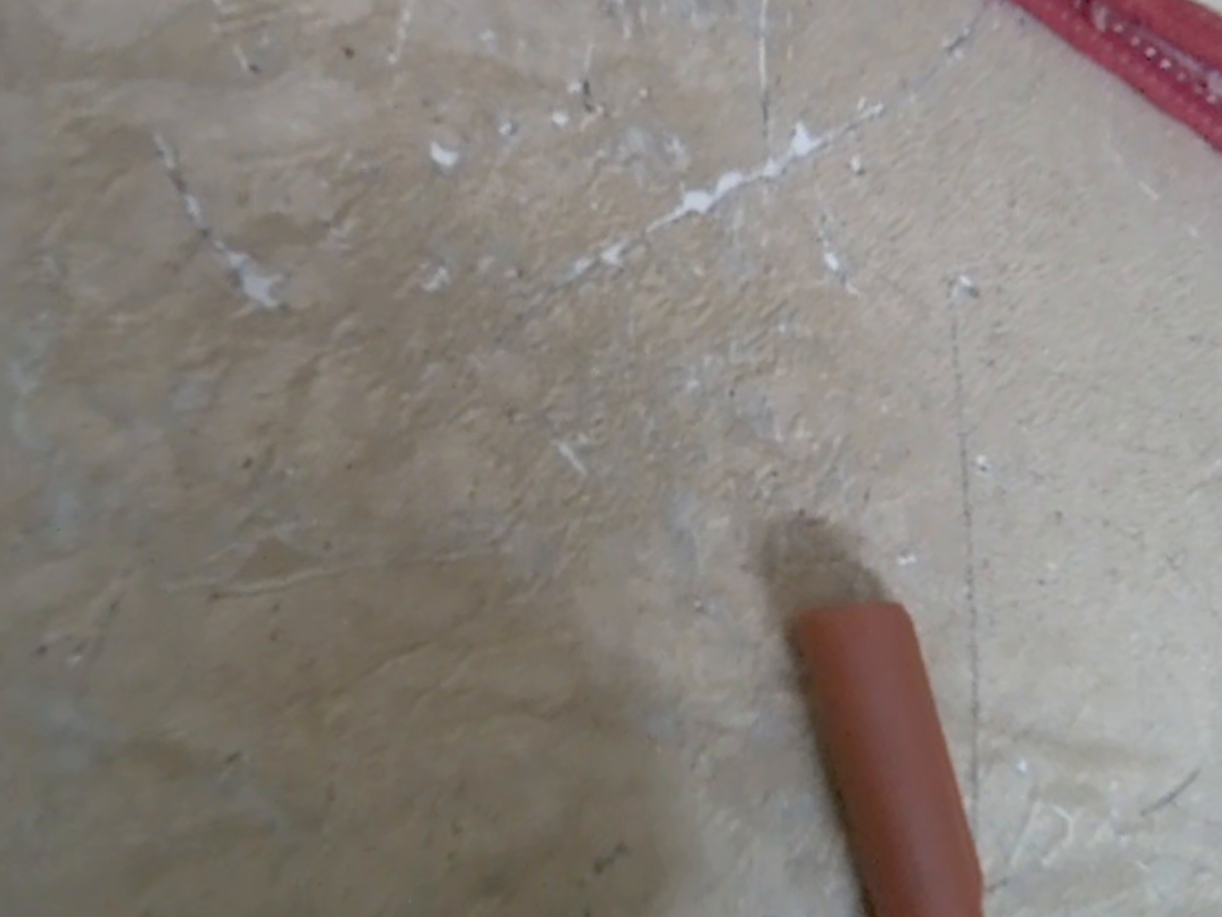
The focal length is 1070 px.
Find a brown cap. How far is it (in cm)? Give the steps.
Position in the image: (850, 640)
Edges: (847, 827), (960, 795)
Span in the image = √((960 − 847)² + (827 − 795)²) = 117 px
Actual span ≈ 1.2 cm
Distance = focal length × actual span ÷ span in the image = 1070 × 1.2 ÷ 117 = 11.0 cm
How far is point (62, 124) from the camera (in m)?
0.100
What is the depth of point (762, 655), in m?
0.118
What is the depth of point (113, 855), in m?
0.094
